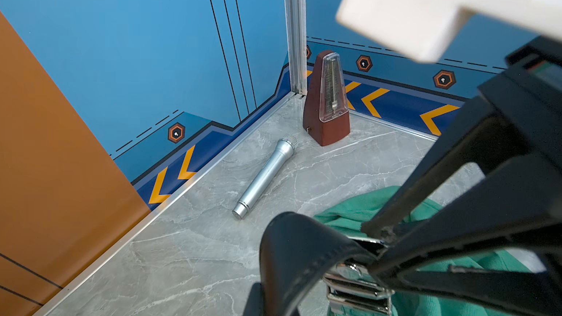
Is the brown metronome less than 7 inches wide?
Answer: yes
Given the location of the brown metronome at (326, 117), what camera-frame translation (left/right, up/down, forward/back) would bring the silver microphone at (287, 144) to it? I need it in inches. A rough figure will do. Positive means right and down and forward.
Answer: [+4, -2, +0]
